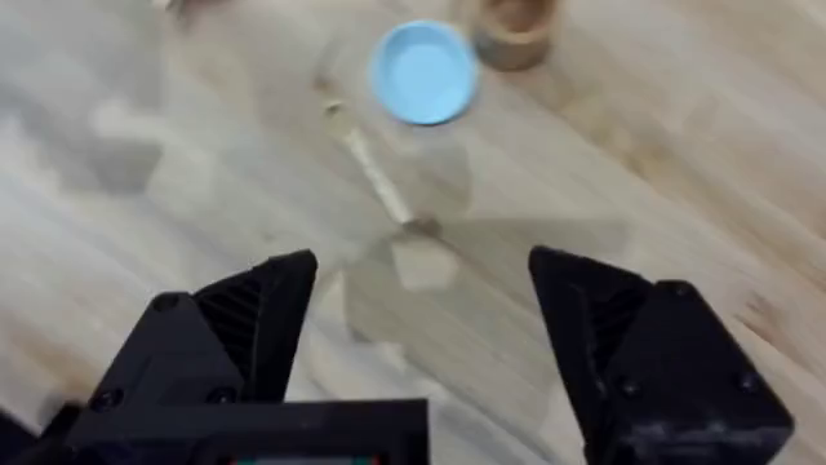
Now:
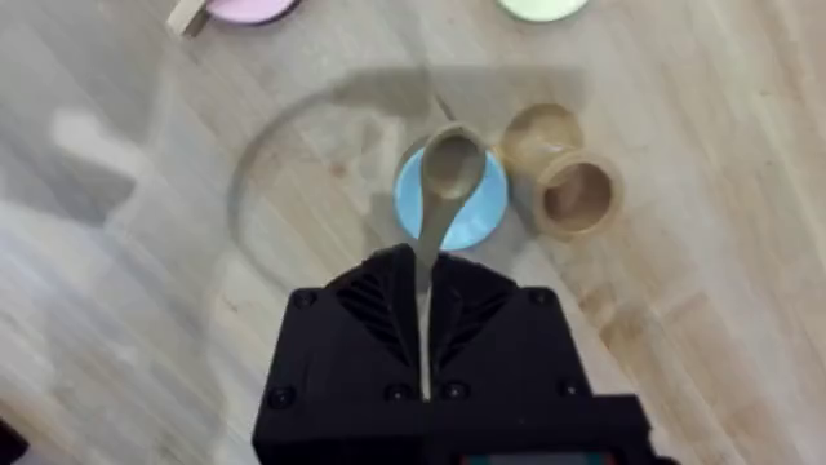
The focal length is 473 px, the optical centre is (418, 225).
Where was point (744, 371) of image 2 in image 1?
[808, 162]
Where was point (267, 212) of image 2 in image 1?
[275, 138]
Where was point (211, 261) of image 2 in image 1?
[238, 199]
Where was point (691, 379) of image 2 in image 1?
[752, 187]
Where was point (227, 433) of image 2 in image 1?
[295, 377]
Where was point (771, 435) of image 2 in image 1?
out of view
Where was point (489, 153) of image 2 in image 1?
[447, 18]
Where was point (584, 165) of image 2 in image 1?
out of view
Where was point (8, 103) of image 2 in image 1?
[57, 111]
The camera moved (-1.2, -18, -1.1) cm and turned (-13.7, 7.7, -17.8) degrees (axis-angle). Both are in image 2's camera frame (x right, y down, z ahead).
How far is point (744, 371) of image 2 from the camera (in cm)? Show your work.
In image 1: (808, 162)
Lens distortion: small
Corrected for the turn = (808, 162) rotated by (13.7, -7.7, 17.8) degrees = (738, 163)
Shift in y = 163 - 371 = -208 px
Pixels from centre = 163 - 225 = -62 px
Depth = (focal length * move down - pixels from centre * move ahead) / shift = (473 * (-18) - (-62) * (-1.1)) / (-208) = (-8514 - 68.2) / (-208) = -8582.2 / (-208) = 41.3 cm
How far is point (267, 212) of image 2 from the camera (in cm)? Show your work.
In image 1: (275, 138)
Lens distortion: small
Corrected for the turn = (275, 138) rotated by (13.7, -7.7, 17.8) degrees = (244, -51)
Shift in y = -51 - 212 = -263 px
Pixels from centre = -51 - 225 = -276 px
Depth = (focal length * move down - pixels from centre * move ahead) / shift = (473 * (-18) - (-276) * (-1.1)) / (-263) = (-8514 - 303.6) / (-263) = -8817.6 / (-263) = 33.5 cm
